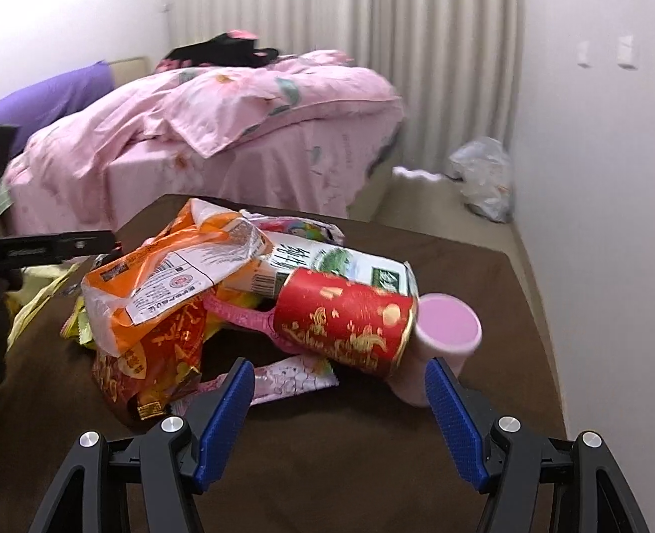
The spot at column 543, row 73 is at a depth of 39.0 inches.
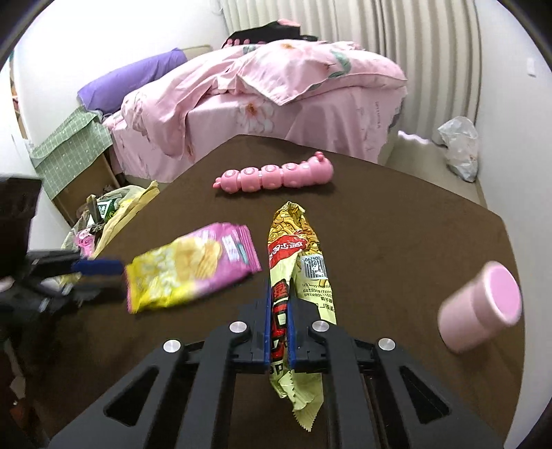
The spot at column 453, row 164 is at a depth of 41.9 inches.
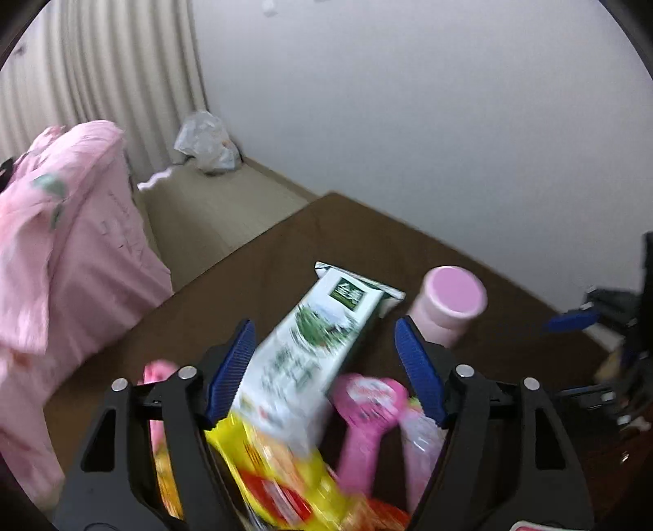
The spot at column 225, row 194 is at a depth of 50.4 inches.
